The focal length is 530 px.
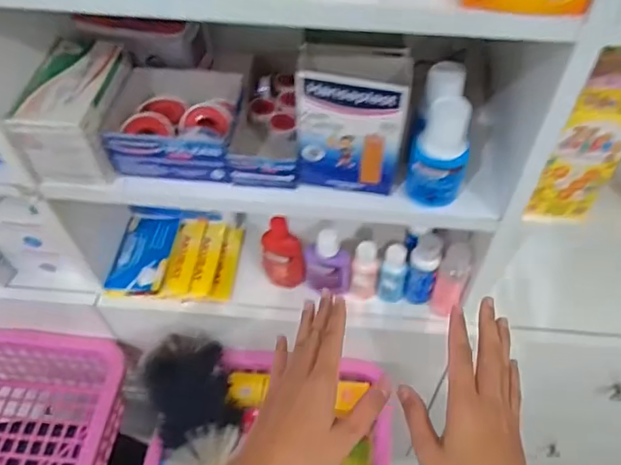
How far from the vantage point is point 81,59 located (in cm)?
53.6

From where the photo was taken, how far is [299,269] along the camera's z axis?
0.694m

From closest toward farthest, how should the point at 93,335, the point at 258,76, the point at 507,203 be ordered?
1. the point at 507,203
2. the point at 258,76
3. the point at 93,335

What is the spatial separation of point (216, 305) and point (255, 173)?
0.868ft

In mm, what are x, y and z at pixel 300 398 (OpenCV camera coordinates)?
(-7, 121, 389)

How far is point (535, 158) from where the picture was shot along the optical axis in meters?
0.447

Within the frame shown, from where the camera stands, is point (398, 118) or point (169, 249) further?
point (169, 249)

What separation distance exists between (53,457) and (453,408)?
2.298 feet

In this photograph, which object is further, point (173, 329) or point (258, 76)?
point (173, 329)

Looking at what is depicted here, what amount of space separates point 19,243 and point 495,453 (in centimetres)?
61.5

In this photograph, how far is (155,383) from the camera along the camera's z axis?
2.367ft

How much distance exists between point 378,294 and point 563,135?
345 mm

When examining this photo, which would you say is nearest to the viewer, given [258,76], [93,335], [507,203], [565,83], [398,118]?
[565,83]

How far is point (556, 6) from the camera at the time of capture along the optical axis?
341 mm

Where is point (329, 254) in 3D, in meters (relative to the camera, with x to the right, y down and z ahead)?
(0.023, 0.027, 0.641)

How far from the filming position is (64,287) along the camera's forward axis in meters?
0.739

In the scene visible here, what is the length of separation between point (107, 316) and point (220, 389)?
18.4 cm

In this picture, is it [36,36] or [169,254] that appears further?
[169,254]

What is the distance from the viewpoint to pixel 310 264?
2.243 feet

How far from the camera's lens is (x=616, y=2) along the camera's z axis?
338 millimetres

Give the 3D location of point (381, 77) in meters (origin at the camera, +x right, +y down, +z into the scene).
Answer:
(0.064, -0.138, 0.470)

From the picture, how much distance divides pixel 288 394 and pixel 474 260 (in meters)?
0.321

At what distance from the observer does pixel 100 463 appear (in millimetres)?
798
